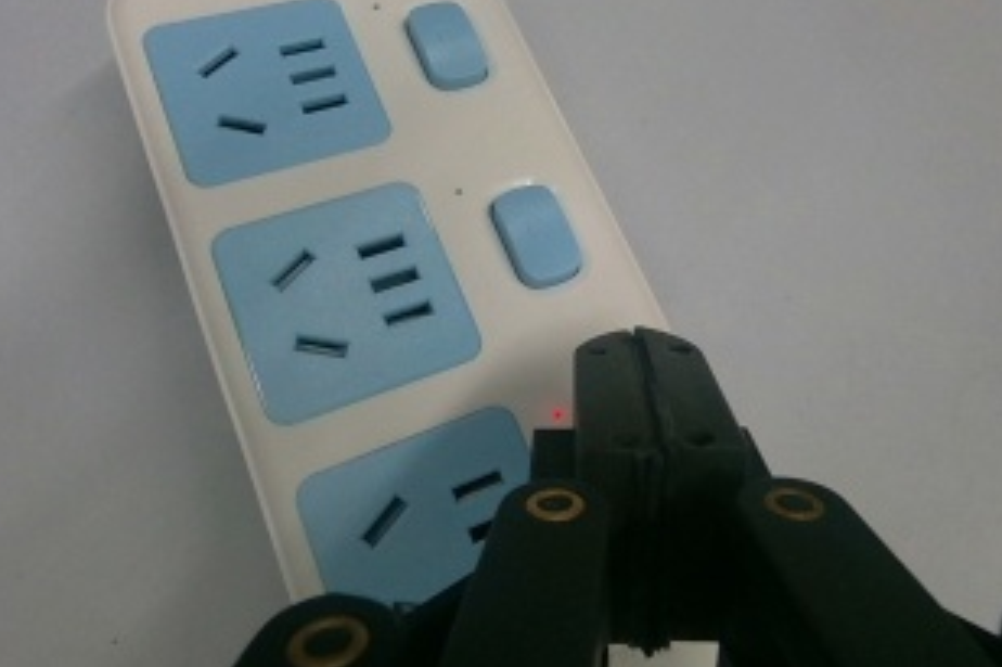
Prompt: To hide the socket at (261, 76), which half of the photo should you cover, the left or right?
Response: left

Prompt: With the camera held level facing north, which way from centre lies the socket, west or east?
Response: west

